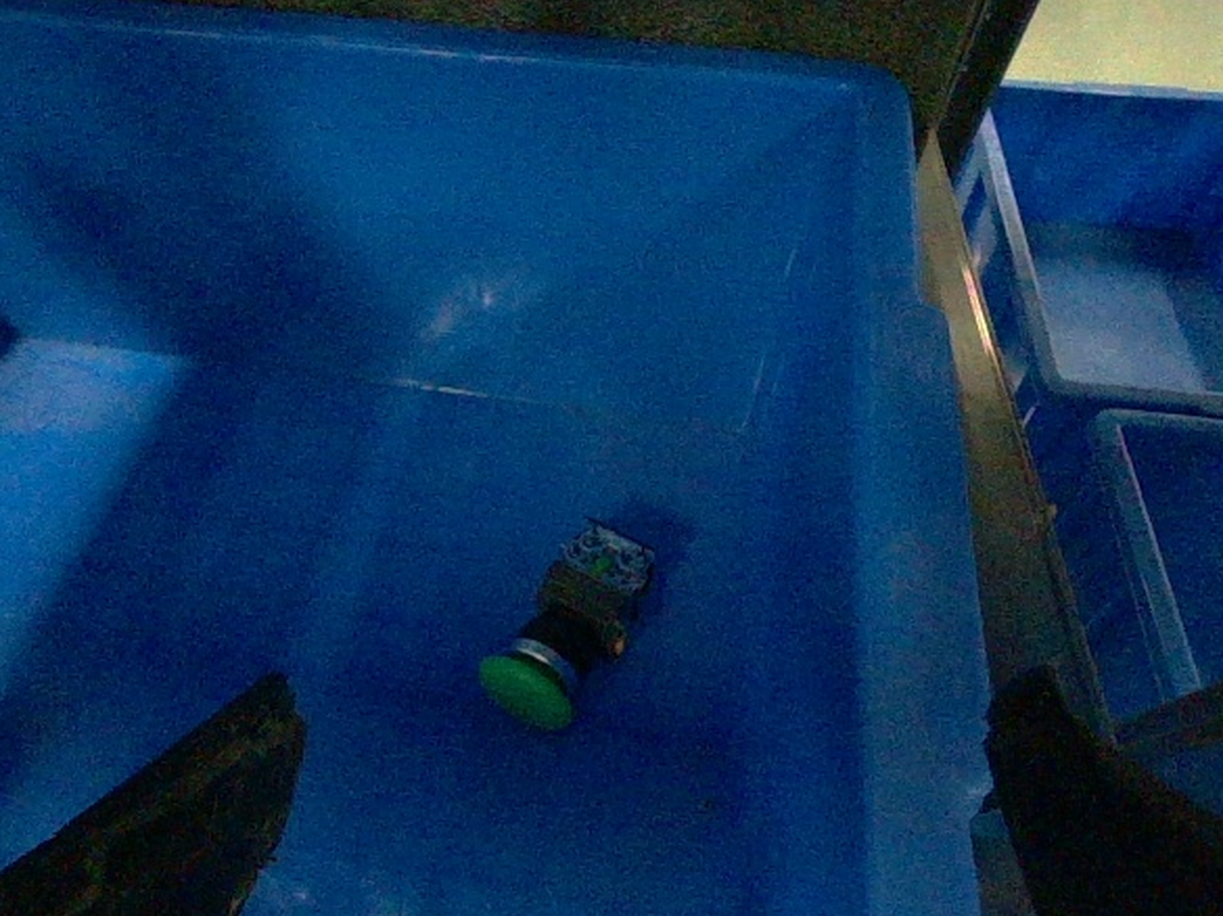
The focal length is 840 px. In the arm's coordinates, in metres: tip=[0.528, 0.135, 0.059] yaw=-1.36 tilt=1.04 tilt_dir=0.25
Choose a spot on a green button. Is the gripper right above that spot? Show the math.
Green button: at (519, 684)
Where the gripper would land: (640, 882)
Error right in the image: about -0.041 m
Error up in the image: about 0.062 m
Image right, in the arm's axes = (cos(yaw), sin(yaw)) = (cos(-1.36), sin(-1.36)) = (0.209, -0.978)
Image up, in the arm's axes = (-sin(yaw), cos(yaw)) = (0.978, 0.209)
Move = error right * image right + error up * image up = -0.041 * (0.209, -0.978) + 0.062 * (0.978, 0.209) = (0.052, 0.053) m
New position = tip + move = (0.528, 0.135) + (0.052, 0.053) = (0.580, 0.188) m
Length of the move = sqrt(0.052^2 + 0.053^2) = 0.074 m
Lined up (within 0.02 m)? 0.074 >= 0.02, so no
